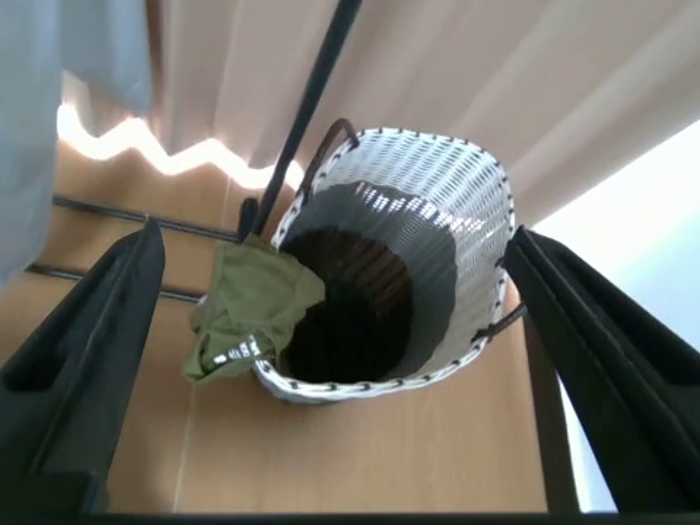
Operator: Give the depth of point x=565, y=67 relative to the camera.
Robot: roughly 0.86 m
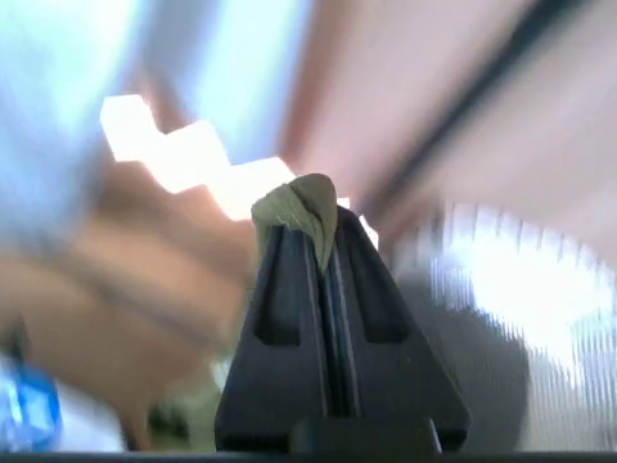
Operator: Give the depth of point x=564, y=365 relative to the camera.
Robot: roughly 0.61 m
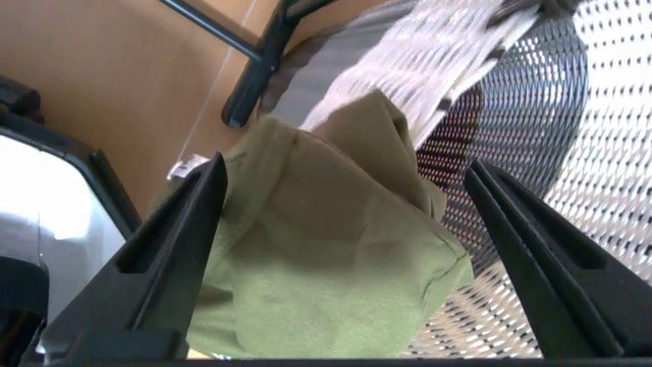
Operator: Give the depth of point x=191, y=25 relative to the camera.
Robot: roughly 0.50 m
